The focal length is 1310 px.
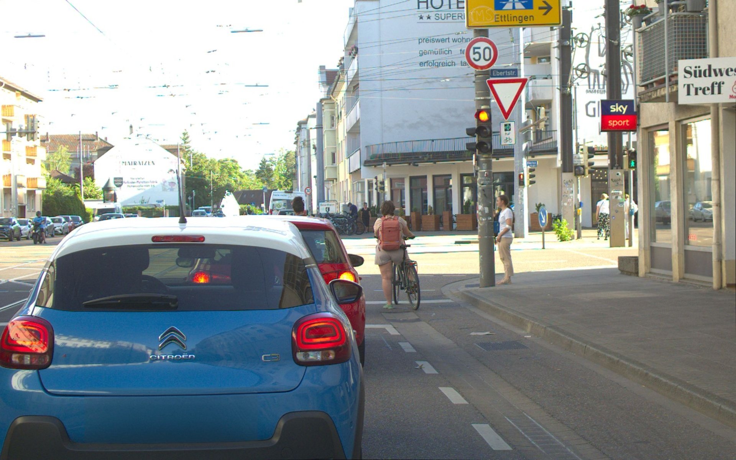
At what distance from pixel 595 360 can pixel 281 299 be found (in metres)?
7.62

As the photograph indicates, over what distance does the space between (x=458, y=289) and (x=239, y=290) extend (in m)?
18.7

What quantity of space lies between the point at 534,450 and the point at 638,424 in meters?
1.01

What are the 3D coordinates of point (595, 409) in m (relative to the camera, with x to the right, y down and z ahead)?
(1.75, 1.39, 9.96)

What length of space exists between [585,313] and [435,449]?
865cm

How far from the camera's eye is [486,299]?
67.0ft

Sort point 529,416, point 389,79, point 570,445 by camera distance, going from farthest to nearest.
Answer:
point 389,79 > point 529,416 > point 570,445

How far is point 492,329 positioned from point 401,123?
57701 millimetres

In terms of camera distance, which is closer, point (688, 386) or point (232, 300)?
point (232, 300)

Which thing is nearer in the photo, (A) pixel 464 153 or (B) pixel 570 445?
(B) pixel 570 445

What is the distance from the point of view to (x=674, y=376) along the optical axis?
10748mm

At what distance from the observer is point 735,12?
1870cm

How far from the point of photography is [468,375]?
490 inches

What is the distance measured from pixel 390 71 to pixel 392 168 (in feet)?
17.8

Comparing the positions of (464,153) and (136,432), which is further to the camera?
(464,153)

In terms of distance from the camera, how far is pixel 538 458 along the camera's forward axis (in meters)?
8.21

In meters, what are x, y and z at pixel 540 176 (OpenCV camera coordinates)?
(7.75, -2.15, 58.31)

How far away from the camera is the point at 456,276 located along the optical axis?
90.2 feet

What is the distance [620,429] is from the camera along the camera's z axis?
9200 mm

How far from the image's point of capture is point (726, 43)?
18.8m

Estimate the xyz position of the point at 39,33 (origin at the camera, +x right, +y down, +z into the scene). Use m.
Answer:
(-16.94, -9.87, 68.18)

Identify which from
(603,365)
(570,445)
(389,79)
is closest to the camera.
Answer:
(570,445)

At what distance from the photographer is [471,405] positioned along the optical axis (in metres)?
10.4
